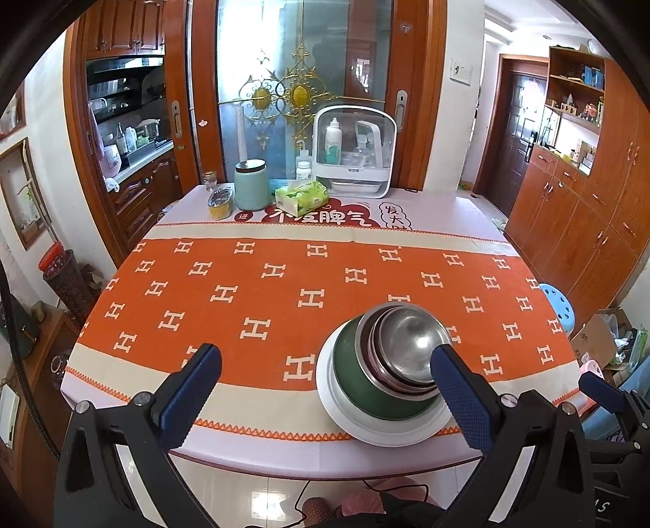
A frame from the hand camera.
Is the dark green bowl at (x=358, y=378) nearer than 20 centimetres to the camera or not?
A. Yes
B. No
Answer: B.
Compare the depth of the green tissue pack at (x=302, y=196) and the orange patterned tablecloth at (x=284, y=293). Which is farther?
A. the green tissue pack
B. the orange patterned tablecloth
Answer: A.
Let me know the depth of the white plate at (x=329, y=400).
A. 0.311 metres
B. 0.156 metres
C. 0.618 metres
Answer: A.
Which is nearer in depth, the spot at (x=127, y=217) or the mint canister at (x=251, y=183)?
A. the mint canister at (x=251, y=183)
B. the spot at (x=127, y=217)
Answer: A.
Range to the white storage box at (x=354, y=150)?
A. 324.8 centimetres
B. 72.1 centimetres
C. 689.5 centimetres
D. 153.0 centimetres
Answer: B.
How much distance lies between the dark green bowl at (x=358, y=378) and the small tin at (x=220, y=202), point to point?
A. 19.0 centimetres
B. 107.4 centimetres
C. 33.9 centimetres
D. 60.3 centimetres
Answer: D.
